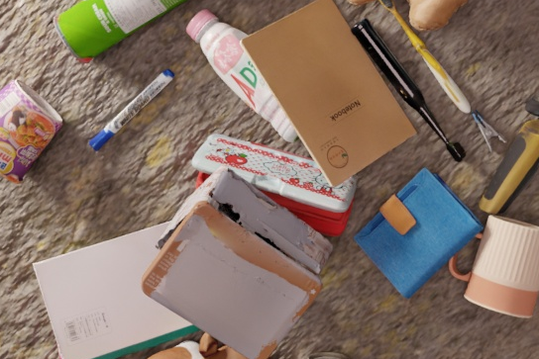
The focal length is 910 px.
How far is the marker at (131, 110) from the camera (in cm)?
118.6
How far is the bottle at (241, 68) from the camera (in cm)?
113.4
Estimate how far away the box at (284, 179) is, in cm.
112.6
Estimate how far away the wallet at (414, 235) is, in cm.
111.7
